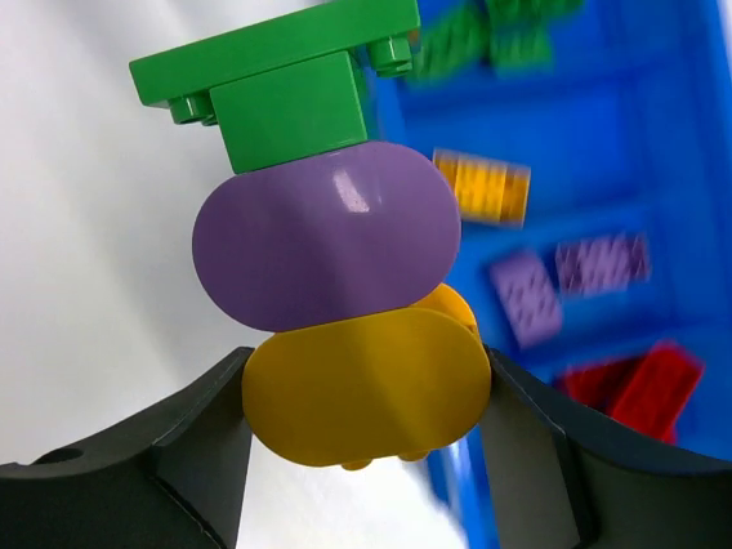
Of the two, the blue bin and the green brick at [298, 110], the one nearest the camera is the green brick.
In reality, the green brick at [298, 110] is 1.8 cm wide.
Seen from the camera, the purple plate lies at a depth of 11.2 cm.
From the image, the width of the purple plate is estimated at 3.6 cm.
In this image, the depth of the purple brick at [522, 282] is roughly 31.2 cm.
For the purple brick at [522, 282], the width is 3.3 cm.
The real-world length of the purple plate comes to approximately 6.1 cm.
From one end to the other, the green brick at [298, 110] is roughly 3.1 cm.
